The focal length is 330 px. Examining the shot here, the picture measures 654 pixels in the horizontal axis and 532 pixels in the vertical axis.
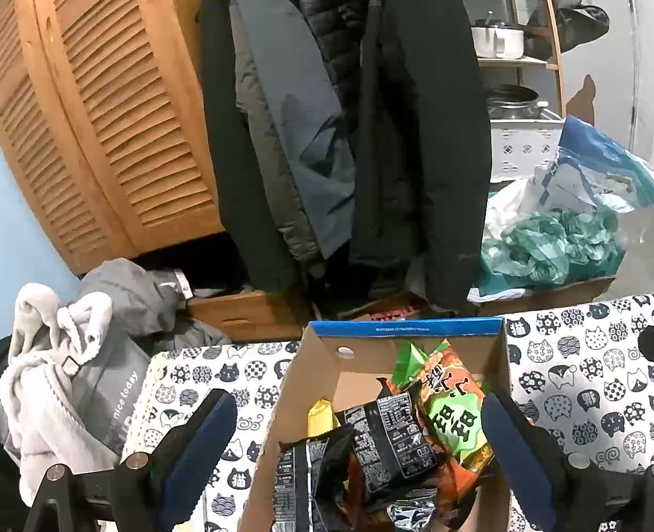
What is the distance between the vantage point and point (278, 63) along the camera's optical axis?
0.476m

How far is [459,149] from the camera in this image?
44.8 centimetres

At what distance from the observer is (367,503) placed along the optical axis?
0.220 m

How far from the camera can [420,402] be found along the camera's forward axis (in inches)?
10.90

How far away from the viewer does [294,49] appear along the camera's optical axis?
1.602ft

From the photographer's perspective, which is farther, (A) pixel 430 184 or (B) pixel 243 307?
(B) pixel 243 307

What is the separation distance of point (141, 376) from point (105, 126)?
558mm

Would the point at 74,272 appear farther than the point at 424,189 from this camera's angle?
Yes

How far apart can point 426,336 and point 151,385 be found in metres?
0.481

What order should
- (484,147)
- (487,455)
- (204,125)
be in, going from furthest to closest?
1. (204,125)
2. (484,147)
3. (487,455)

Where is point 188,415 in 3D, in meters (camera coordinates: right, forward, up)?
(-0.230, 0.458, -0.233)

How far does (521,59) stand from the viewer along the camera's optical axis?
608 mm

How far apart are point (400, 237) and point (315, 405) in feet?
1.388

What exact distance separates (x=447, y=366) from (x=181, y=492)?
10.31 inches

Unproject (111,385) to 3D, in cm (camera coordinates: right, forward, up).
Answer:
(-38.5, 45.7, -19.4)

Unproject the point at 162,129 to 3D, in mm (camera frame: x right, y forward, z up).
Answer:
(-353, 596, 295)

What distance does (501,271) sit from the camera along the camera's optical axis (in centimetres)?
50.1

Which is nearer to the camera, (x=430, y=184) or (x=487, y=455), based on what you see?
(x=487, y=455)

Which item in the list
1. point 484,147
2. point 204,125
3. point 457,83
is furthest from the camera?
point 204,125

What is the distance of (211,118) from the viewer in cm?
54.6

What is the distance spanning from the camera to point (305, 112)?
51.4cm

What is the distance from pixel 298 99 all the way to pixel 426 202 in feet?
0.896

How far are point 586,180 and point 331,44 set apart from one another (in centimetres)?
52.2
